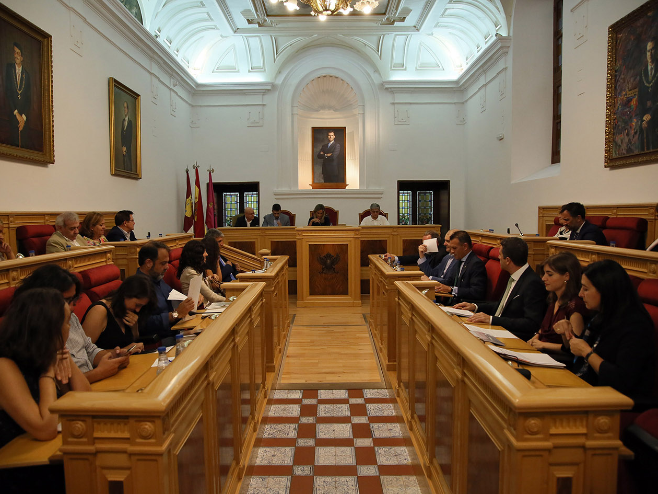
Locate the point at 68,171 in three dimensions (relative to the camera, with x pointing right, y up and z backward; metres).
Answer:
(-3.76, 1.09, -6.04)

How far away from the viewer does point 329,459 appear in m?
2.90

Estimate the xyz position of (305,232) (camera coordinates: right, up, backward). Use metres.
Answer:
(-0.40, 0.24, -7.28)

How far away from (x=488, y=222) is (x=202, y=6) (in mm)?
8283

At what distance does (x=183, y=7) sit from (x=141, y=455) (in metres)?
10.0

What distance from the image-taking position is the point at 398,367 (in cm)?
370

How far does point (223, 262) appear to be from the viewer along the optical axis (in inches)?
227

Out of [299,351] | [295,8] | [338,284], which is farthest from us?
[295,8]

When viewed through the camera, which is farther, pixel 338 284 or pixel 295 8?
pixel 295 8

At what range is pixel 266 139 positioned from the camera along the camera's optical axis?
12028 mm

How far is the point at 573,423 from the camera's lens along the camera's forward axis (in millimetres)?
1324

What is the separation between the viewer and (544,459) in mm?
1315

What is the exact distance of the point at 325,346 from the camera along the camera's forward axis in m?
5.28

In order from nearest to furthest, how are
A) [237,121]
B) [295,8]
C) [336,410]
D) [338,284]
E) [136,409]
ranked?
[136,409] → [336,410] → [338,284] → [295,8] → [237,121]

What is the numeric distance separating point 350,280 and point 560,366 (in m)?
5.20

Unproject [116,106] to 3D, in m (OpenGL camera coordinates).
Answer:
(-3.77, 2.48, -7.44)

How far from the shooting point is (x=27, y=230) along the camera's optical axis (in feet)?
16.5

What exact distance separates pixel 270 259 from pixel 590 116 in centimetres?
534

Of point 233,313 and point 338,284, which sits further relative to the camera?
point 338,284

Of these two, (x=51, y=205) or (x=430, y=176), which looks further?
(x=430, y=176)

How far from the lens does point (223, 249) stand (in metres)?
7.37

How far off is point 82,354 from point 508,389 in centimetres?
215

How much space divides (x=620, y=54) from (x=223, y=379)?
6.72 metres
